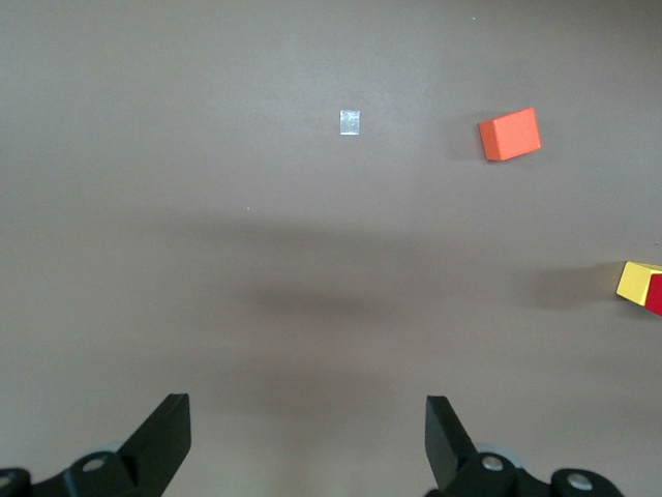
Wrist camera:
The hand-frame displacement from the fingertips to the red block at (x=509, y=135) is 217 mm to the right, 174 mm up and 326 mm forward.
